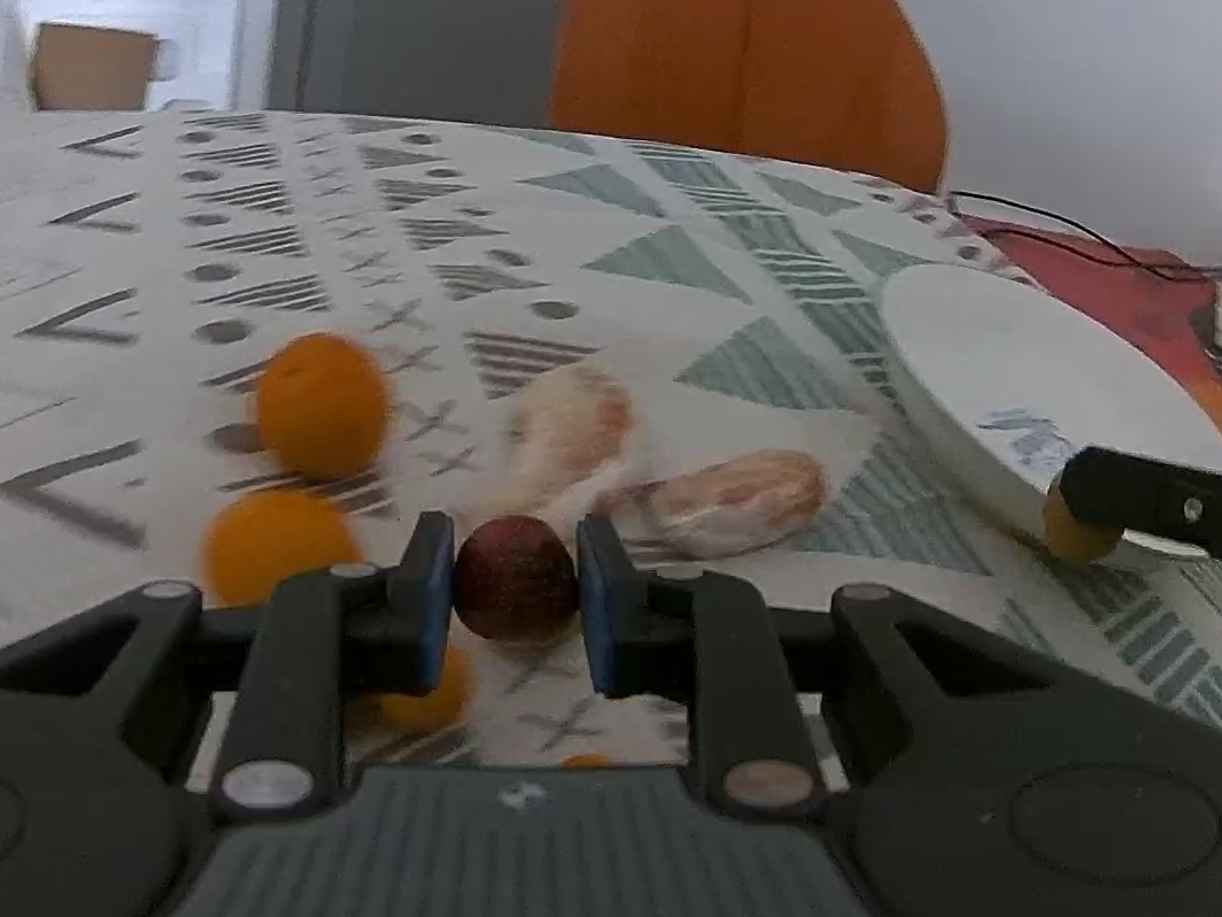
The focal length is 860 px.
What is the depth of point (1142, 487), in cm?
16.7
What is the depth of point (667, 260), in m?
0.411
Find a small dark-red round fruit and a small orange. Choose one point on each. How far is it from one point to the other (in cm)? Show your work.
Small dark-red round fruit: at (512, 578), depth ≈ 12.9 cm
Small orange: at (321, 397), depth ≈ 23.4 cm
Gap across the image ≈ 5.8 cm
Depth gap = 23.4 − 12.9 = 10.5 cm
Straight-line distance = √(gap across the image² + depth gap²) = √(5.8² + 10.5²) = 12.0 cm
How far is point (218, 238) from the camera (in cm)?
34.9
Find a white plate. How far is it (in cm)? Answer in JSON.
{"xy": [1003, 376], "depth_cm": 37.6}
